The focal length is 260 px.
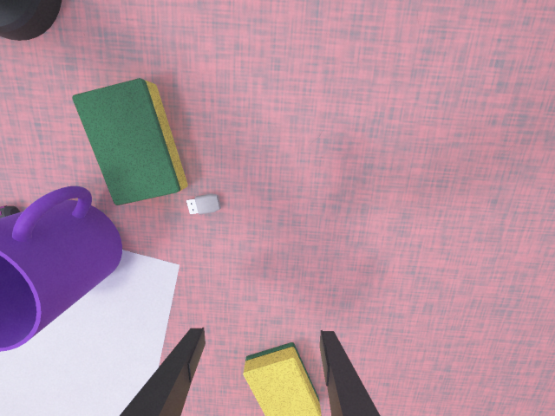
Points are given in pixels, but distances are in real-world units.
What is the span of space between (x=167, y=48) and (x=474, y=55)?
0.257 m

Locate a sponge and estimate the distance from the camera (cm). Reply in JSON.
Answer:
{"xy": [131, 140], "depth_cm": 21.7}

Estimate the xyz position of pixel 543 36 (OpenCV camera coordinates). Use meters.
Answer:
(0.217, -0.140, 0.213)

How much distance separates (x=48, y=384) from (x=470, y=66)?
56.8cm

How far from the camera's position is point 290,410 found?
11.58 inches

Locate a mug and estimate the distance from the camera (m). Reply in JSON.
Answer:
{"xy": [51, 261], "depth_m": 0.191}

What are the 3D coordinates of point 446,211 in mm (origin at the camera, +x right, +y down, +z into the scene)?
(164, 3, 254)

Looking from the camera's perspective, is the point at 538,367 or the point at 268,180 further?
the point at 538,367

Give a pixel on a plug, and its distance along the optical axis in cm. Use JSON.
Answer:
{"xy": [204, 204], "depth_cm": 24.8}

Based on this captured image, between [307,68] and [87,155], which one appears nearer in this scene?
[307,68]

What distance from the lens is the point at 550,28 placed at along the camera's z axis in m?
0.212

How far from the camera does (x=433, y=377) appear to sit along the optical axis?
309 millimetres

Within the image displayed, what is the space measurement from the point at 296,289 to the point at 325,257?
0.156 ft

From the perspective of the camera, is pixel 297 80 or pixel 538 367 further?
pixel 538 367

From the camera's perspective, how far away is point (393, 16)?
0.211 meters

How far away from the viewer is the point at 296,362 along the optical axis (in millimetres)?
278

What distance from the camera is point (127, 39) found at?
0.219 meters

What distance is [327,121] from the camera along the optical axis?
0.768 ft

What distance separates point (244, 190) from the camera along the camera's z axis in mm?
252

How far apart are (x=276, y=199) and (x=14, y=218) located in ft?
0.683
